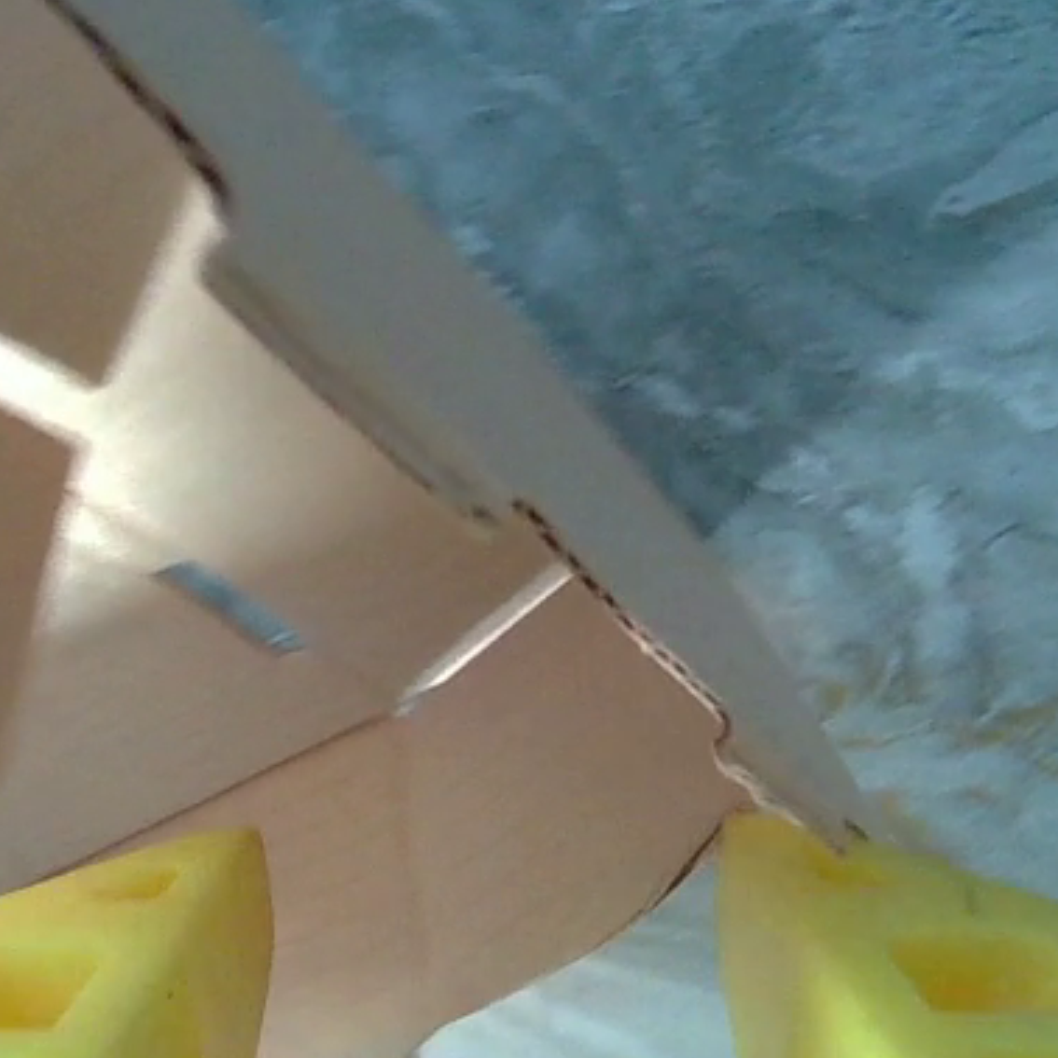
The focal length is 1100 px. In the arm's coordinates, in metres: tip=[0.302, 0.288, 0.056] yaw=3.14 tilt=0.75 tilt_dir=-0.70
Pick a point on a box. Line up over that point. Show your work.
Box: at (468, 659)
Spot straight below the gripper: (686, 775)
Gap right in the image ≈ -0.026 m
Gap up in the image ≈ 0.012 m
Image right, in the arm's axes = (cos(yaw), sin(yaw)) = (cos(3.14), sin(3.14)) = (-1.000, 0.002)
Image up, in the arm's axes = (-sin(yaw), cos(yaw)) = (-0.002, -1.000)
Move = gap right × image right + gap up × image up = -0.026 × (-1.000, 0.002) + 0.012 × (-0.002, -1.000) = (0.026, -0.012) m
Target = tip + move = (0.302, 0.288) + (0.026, -0.012) = (0.328, 0.276) m
Length of the move = √(0.026² + (-0.012)²) = 0.029 m
Lined up to begin with (within 0.02 m)? 0.029 ≥ 0.02, so no
